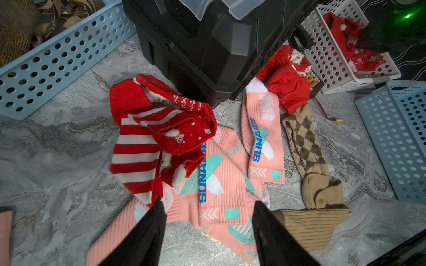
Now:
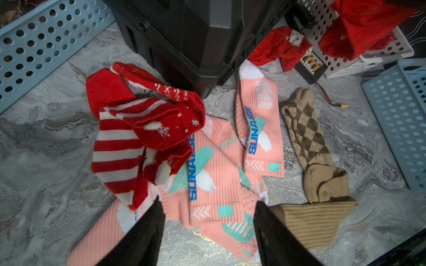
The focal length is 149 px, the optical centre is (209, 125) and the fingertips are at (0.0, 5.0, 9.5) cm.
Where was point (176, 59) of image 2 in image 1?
[196, 75]
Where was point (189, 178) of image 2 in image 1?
[200, 182]
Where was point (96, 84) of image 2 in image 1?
[119, 93]
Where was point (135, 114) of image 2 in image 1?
[155, 121]
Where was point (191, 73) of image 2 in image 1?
[208, 88]
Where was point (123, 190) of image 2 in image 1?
[141, 190]
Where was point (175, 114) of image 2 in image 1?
[190, 123]
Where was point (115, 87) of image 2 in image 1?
[135, 96]
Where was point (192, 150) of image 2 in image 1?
[204, 156]
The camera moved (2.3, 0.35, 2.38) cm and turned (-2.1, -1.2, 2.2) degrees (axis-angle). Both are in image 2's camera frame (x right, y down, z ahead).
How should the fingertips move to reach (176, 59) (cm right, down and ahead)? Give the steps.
In image 1: (196, 75)
Lens distortion: small
Corrected for the turn = (196, 75) rotated by (2.1, 1.2, -2.2) degrees = (197, 69)
Disparity in x = 197 - 176 = 21 px
Pixels from centre = 197 - 209 = -12 px
Depth = (focal length · move right - pixels from centre · move ahead) / disparity = (149 · 2.3 - (-12) · 2.38) / 21 = (342.7 - (-28.56)) / 21 = 371.26 / 21 = 17.7 cm
Right of the camera ≈ -3.9 cm
Down from the camera ≈ -7.4 cm
From the fingertips = (right, down, depth) - fingertips = (-3.9, -7.4, 17.7) - (0.0, 5.0, 9.5) = (-3.9, -12.4, 8.2) cm
Would closing now pinch that exact spot? no
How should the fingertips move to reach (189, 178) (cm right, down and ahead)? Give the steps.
In image 1: (200, 182)
Lens distortion: small
Corrected for the turn = (200, 182) rotated by (2.1, 1.2, -2.2) degrees = (205, 176)
Disparity in x = 205 - 189 = 16 px
Pixels from centre = 205 - 209 = -4 px
Depth = (focal length · move right - pixels from centre · move ahead) / disparity = (149 · 2.3 - (-4) · 2.38) / 16 = (342.7 - (-9.52)) / 16 = 352.22 / 16 = 22.0 cm
Right of the camera ≈ -3.0 cm
Down from the camera ≈ 7.4 cm
From the fingertips = (right, down, depth) - fingertips = (-3.0, 7.4, 22.0) - (0.0, 5.0, 9.5) = (-3.0, 2.4, 12.5) cm
Would closing now pinch that exact spot? no
